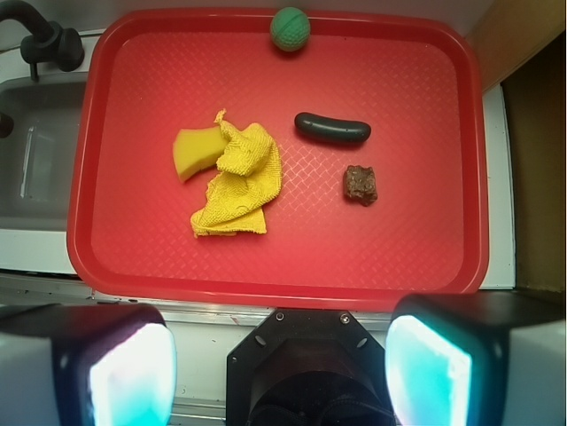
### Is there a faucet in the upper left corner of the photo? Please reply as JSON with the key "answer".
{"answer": "yes"}

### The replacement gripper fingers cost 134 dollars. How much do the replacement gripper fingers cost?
They cost 134 dollars.

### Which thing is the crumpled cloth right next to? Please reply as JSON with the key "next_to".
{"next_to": "yellow sponge-like block"}

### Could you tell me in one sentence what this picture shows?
A robot's gripper is above a red tray holding a crumpled yellow cloth, a yellow sponge-like block, a green ball, a dark sausage-shaped object and a small brown chunk, with a sink off to the left.

### Tell me how far it is between the sponge at (196, 153) and the tray at (426, 240). Use centimeters. Digits only.
24.1

